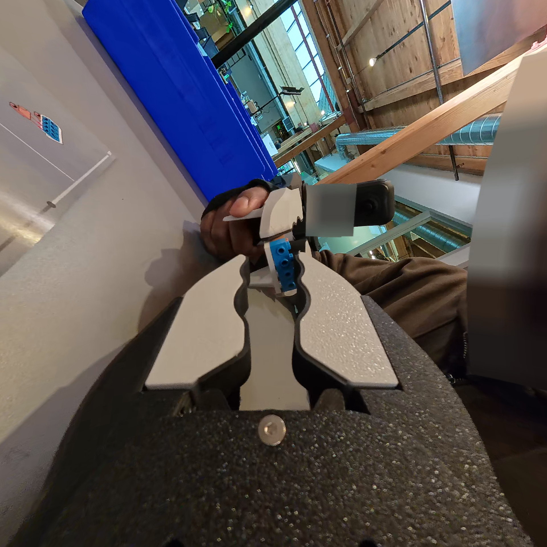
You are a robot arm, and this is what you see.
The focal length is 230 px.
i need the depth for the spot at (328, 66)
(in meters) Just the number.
4.850
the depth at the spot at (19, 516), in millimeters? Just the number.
72
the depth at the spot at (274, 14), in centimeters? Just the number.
115.5
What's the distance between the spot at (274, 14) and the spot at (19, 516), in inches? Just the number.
69.1
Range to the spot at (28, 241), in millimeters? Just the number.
87
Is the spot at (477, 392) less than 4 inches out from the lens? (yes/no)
no
